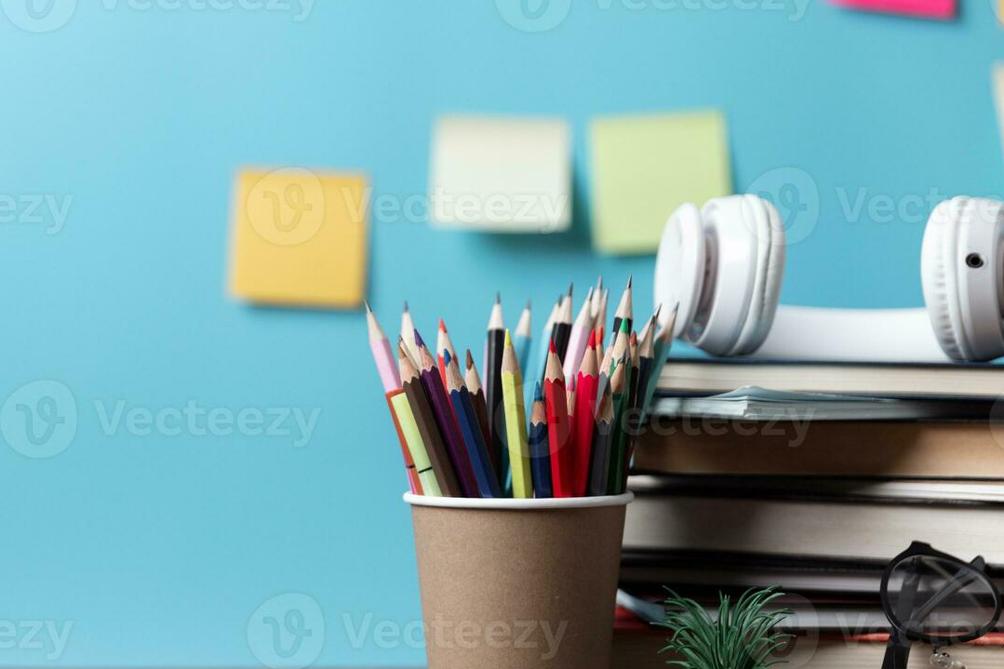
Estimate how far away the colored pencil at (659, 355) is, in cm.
115.0
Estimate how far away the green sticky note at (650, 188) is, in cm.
141.3
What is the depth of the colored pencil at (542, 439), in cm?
111.7
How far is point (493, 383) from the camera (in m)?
1.157
